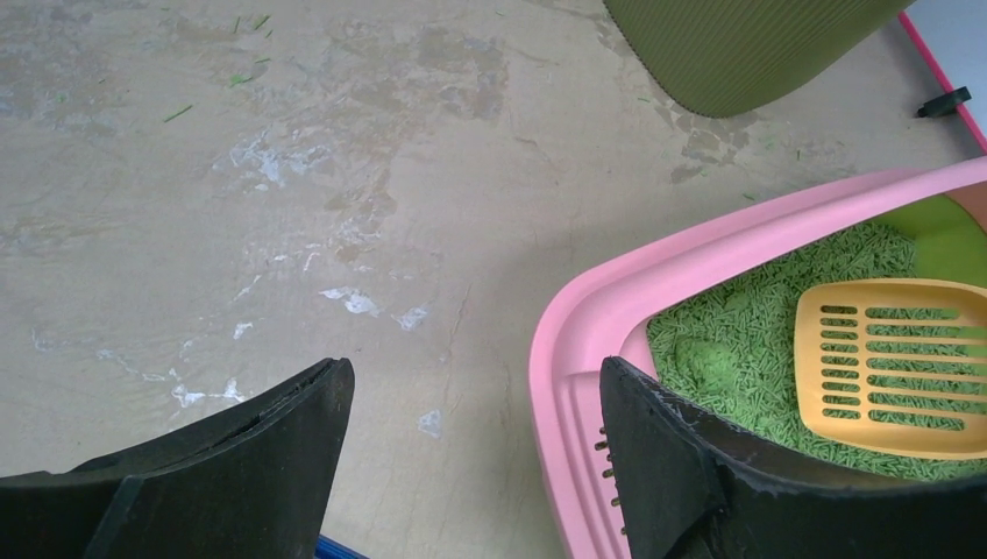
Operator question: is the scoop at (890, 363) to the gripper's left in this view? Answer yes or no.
No.

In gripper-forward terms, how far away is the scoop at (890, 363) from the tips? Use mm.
89 mm.

